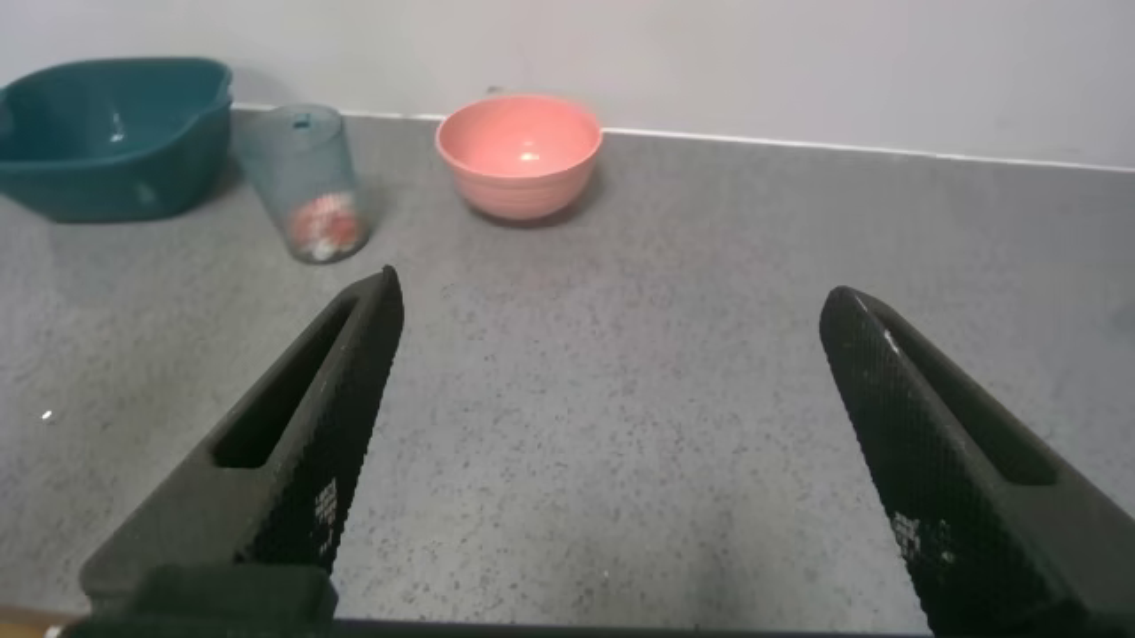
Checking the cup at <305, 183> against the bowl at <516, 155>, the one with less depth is the cup.
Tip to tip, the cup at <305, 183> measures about 5.4 inches.
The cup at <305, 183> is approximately 2.8 inches in width.
